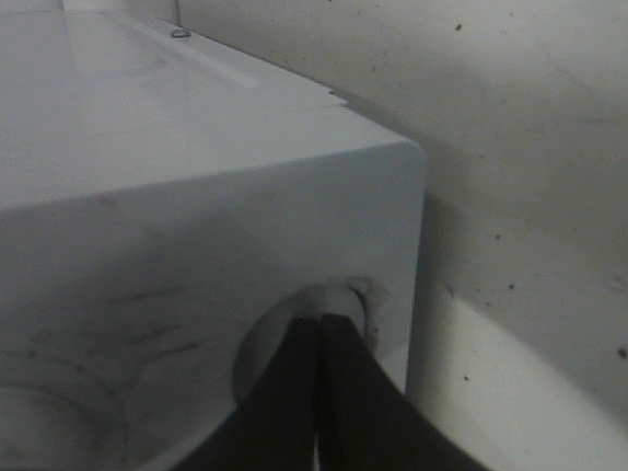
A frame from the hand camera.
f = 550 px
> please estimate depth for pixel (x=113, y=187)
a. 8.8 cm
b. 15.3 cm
a
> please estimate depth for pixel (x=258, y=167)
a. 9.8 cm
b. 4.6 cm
a
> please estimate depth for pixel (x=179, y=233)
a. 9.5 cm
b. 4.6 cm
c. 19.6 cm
a
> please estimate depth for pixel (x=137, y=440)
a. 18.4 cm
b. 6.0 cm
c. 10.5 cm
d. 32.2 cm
c
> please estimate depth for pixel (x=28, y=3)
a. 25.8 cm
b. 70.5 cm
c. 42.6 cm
b
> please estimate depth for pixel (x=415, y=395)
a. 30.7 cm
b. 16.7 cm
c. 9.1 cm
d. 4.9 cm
b
